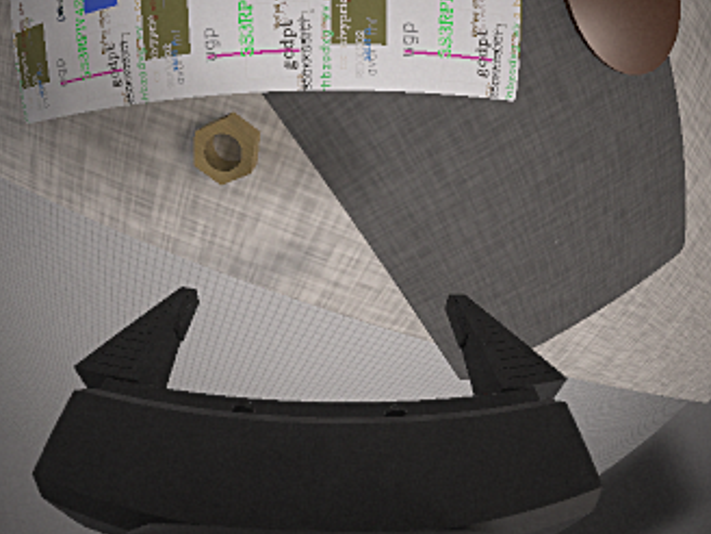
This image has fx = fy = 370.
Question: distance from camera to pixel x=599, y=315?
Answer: 22.9 cm

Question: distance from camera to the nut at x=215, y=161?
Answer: 14.4 cm

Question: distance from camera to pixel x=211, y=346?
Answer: 147.6 cm

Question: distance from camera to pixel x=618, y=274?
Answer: 20.7 cm

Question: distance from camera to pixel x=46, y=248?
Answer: 115.3 cm

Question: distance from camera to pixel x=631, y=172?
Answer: 16.4 cm

